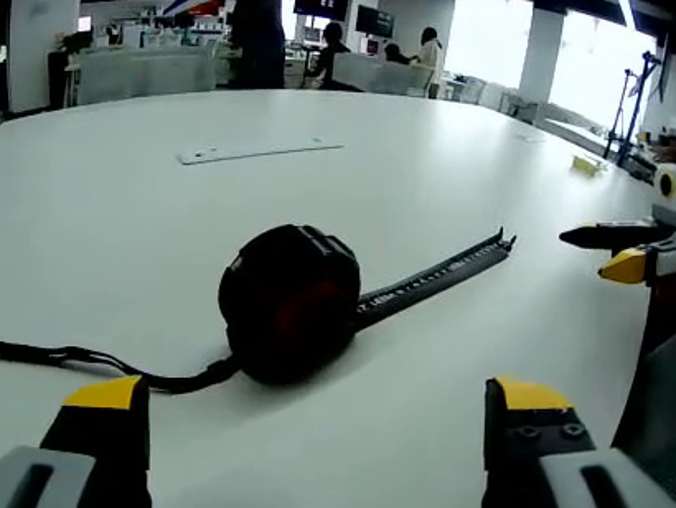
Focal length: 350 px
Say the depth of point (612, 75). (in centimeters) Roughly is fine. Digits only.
331
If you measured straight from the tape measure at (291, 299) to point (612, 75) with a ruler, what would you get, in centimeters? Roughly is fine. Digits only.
569
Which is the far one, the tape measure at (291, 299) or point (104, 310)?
point (104, 310)
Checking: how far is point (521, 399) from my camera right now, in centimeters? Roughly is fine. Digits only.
8
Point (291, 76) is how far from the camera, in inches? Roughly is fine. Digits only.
125
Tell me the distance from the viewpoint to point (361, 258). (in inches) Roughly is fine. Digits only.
13
